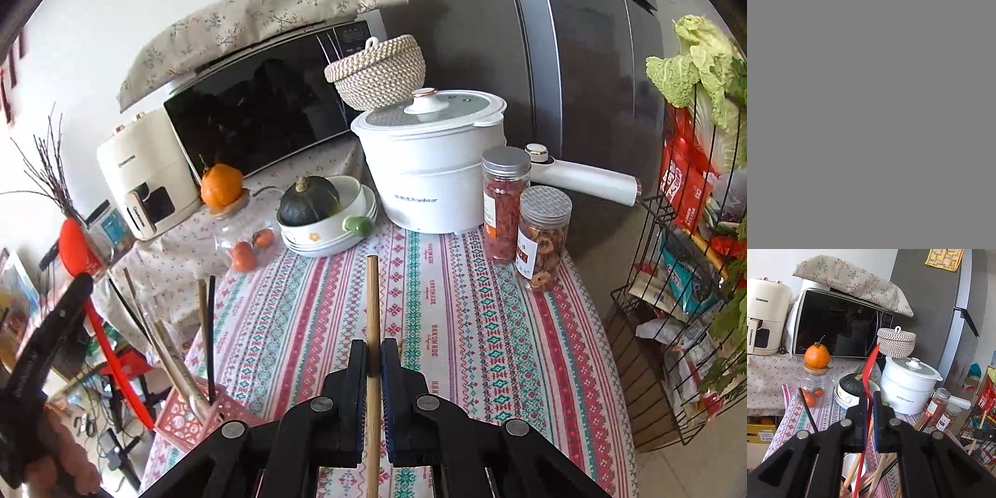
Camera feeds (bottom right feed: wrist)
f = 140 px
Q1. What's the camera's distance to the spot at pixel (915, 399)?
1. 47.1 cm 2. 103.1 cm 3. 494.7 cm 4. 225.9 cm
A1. 1

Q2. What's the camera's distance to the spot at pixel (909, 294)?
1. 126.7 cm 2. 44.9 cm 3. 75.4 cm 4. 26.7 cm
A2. 3

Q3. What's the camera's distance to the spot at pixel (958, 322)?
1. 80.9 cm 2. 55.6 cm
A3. 2

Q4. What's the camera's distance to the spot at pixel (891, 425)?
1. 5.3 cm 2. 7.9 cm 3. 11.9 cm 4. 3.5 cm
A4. 2

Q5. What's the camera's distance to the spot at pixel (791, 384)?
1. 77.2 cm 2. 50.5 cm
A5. 2

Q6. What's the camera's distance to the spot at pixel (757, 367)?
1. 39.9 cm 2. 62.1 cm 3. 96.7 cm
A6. 1

